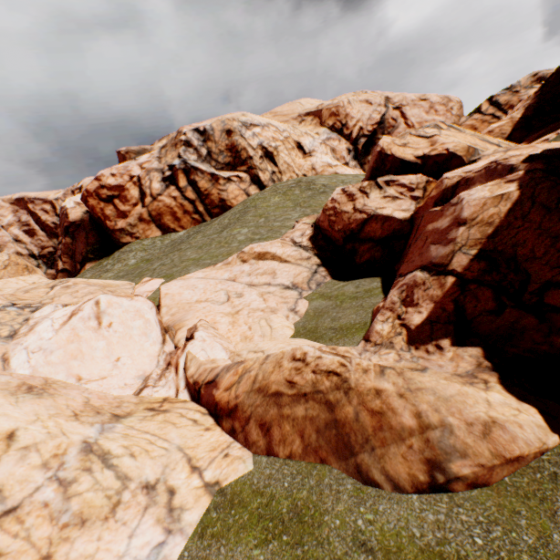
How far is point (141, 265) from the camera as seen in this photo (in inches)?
1223

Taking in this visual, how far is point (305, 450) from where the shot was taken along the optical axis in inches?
228

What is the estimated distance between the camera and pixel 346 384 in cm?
580

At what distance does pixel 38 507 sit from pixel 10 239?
74.1 meters

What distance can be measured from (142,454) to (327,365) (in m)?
4.19

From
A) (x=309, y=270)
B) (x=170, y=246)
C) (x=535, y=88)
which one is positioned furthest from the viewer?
(x=535, y=88)

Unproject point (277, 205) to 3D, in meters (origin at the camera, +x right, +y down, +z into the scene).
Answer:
(-0.27, -8.17, 31.85)

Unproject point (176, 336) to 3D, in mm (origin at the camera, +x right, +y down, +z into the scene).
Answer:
(-3808, 2046, 10707)

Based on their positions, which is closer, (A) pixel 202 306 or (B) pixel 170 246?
(A) pixel 202 306

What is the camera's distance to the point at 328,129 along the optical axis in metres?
54.1

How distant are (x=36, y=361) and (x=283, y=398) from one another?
24.3 ft

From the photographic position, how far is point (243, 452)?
6512 millimetres

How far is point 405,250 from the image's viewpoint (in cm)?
1289

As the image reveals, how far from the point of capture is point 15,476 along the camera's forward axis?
4.74m

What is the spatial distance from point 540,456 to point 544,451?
0.30 ft

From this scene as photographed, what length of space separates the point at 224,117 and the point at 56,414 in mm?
48143

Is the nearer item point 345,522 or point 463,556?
point 463,556

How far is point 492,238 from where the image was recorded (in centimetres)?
761

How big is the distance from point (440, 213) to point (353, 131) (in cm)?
5095

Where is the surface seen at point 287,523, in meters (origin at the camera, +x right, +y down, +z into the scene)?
(0.12, 3.93, 4.75)

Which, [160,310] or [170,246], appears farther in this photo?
[170,246]

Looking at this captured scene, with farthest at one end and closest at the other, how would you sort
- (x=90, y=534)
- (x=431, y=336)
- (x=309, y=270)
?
1. (x=309, y=270)
2. (x=431, y=336)
3. (x=90, y=534)

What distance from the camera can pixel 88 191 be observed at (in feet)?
136
